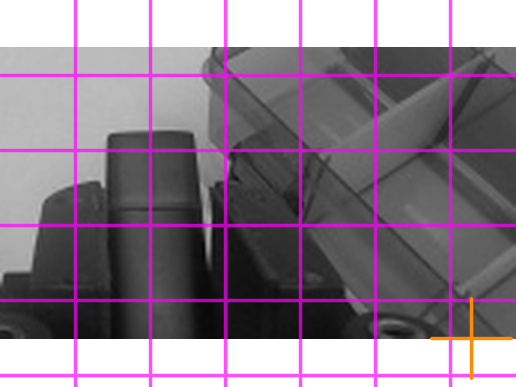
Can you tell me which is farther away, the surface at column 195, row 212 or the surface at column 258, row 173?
The surface at column 258, row 173, by depth.

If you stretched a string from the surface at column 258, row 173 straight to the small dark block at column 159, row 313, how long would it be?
About 10cm.

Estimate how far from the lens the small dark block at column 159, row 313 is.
Estimated at 10cm.

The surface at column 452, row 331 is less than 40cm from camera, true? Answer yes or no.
Yes.

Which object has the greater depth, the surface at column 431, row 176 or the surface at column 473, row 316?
The surface at column 431, row 176, by depth.

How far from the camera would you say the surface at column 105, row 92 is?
I'd estimate 24cm.

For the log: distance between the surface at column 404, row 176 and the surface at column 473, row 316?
Roughly 8cm.

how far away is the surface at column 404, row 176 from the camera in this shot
Approximately 23cm.

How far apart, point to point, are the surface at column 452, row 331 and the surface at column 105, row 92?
~14cm

